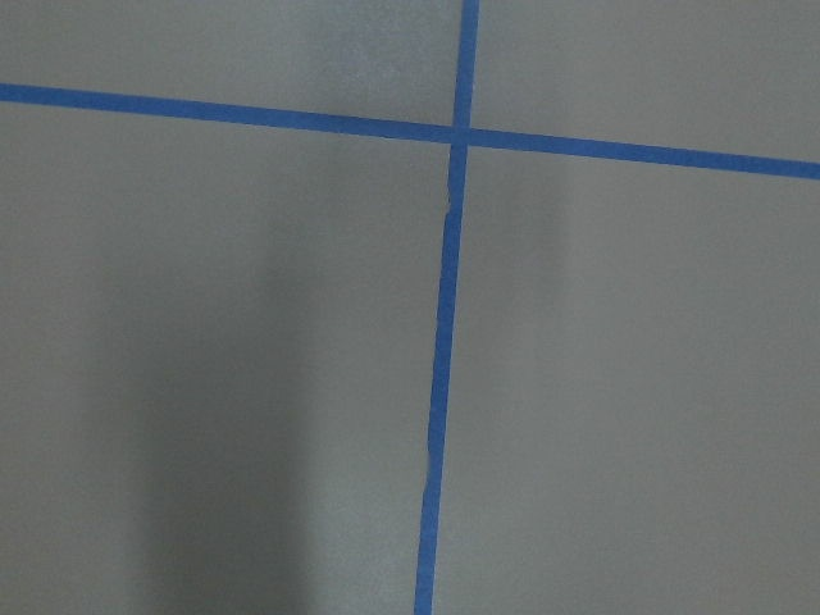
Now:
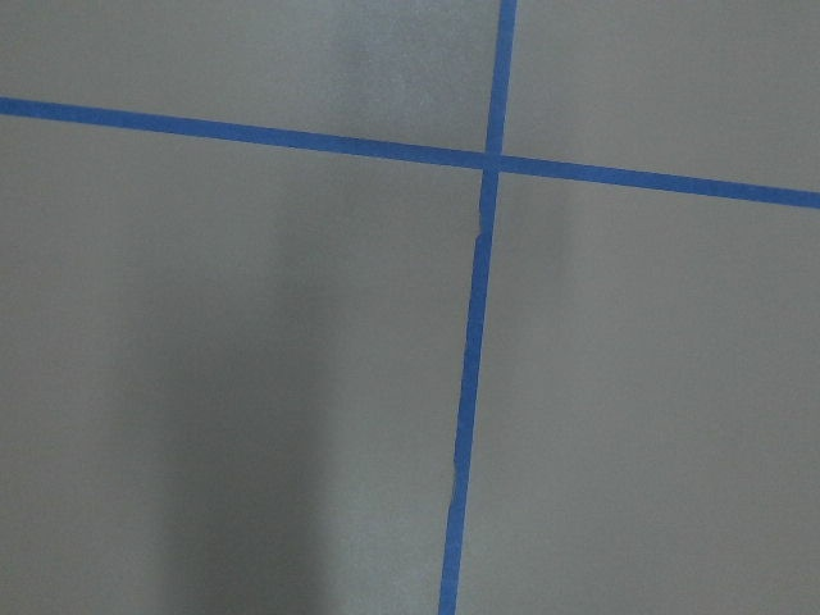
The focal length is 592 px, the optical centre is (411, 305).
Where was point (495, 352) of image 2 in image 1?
[467, 333]
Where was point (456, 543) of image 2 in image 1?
[432, 529]
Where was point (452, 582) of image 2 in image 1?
[429, 568]
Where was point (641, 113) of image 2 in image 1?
[614, 81]
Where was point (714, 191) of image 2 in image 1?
[690, 161]
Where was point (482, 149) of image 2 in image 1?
[449, 122]
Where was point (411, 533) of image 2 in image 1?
[386, 520]
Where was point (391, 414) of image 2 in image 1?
[362, 399]
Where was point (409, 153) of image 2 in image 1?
[373, 128]
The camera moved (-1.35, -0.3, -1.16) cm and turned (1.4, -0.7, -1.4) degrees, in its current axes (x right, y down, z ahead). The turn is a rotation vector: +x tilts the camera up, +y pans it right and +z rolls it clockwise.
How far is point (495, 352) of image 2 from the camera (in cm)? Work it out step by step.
Same point in image 1: (467, 333)
Lens distortion: small
Without the rotation = (467, 333) rotated by (-1.4, 0.7, 1.4) degrees = (474, 349)
Parallax in x = 474 − 495 = -21 px
Pixels from centre = 474 − 411 = 63 px
Depth = (focal length × move right − pixels from centre × move ahead) ÷ parallax = (592 × (-1.35) − 63 × (-1.16)) ÷ (-21) = (-799.2 − (-73.08)) ÷ (-21) = -726.12 ÷ (-21) = 34.6 cm
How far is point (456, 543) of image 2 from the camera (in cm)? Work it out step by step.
Same point in image 1: (432, 529)
Lens distortion: small
Without the rotation = (432, 529) rotated by (-1.4, 0.7, 1.4) degrees = (434, 546)
Parallax in x = 434 − 456 = -22 px
Pixels from centre = 434 − 411 = 23 px
Depth = (focal length × move right − pixels from centre × move ahead) ÷ parallax = (592 × (-1.35) − 23 × (-1.16)) ÷ (-22) = (-799.2 − (-26.68)) ÷ (-22) = -772.52 ÷ (-22) = 35.1 cm
